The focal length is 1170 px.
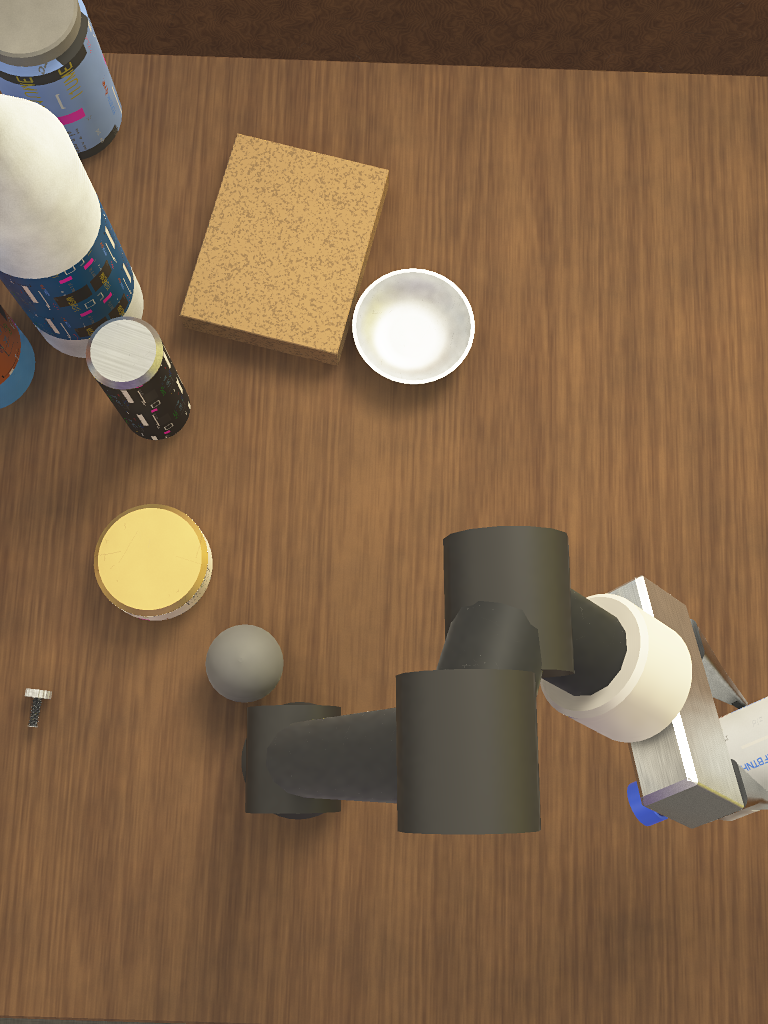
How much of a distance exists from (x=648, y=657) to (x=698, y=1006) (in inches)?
14.82

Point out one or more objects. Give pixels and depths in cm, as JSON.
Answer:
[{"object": "box", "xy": [286, 249], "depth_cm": 93.4}, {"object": "bolt", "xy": [36, 703], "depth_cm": 87.0}]

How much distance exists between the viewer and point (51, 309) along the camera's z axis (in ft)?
2.76

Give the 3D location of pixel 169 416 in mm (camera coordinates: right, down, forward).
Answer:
(-161, -72, 884)

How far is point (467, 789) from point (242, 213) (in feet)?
1.94

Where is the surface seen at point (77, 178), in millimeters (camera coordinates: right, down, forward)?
(-192, -209, 737)

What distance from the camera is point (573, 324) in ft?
3.12

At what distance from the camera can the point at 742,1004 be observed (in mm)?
842

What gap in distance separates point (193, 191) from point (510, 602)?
563 millimetres

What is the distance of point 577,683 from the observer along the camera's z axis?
60.5 cm

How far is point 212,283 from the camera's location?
92.7 cm

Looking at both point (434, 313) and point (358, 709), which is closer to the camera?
point (358, 709)

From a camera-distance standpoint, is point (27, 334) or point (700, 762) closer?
point (700, 762)

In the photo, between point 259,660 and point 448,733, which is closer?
point 448,733

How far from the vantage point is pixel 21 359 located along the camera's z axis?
905mm

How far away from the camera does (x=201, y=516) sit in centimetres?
91.4

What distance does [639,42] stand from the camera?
1.41 m

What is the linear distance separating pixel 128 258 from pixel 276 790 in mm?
461
